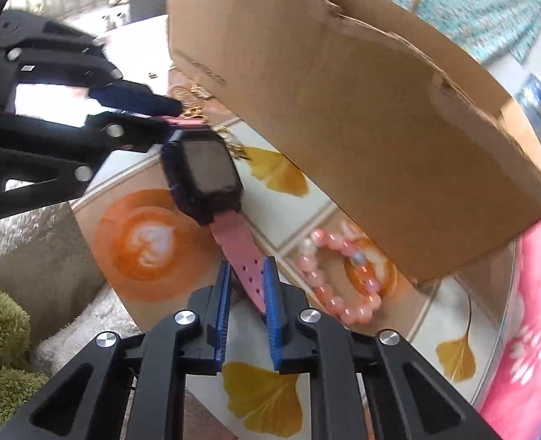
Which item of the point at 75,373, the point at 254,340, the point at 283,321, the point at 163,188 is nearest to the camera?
the point at 75,373

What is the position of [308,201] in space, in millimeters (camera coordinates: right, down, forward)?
(27, -13, 188)

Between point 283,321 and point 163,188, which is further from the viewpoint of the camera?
point 163,188

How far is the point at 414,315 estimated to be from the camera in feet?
0.582

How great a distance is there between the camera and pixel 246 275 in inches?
5.38

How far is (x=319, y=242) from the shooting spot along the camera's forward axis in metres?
0.173

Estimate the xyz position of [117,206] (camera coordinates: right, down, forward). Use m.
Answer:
(-0.104, -0.009, 0.156)

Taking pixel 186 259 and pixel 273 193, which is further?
pixel 273 193

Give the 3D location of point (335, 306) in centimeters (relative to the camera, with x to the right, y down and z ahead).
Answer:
(4.2, 5.4, 15.4)

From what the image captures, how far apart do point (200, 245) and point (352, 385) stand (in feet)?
0.411

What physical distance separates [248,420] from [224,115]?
0.758 feet

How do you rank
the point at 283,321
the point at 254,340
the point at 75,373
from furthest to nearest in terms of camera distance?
the point at 254,340
the point at 283,321
the point at 75,373

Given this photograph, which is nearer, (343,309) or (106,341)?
(106,341)

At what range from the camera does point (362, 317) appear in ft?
0.517

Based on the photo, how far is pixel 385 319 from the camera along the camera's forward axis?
169 millimetres

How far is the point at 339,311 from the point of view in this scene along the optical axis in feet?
0.504

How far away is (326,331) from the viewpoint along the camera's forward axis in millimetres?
72

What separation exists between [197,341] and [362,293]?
0.130 meters

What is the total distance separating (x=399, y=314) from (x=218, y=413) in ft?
0.479

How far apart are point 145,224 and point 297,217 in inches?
4.05

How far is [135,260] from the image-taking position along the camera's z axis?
0.470ft

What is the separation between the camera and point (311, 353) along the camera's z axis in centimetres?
6.8

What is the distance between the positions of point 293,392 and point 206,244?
0.110m
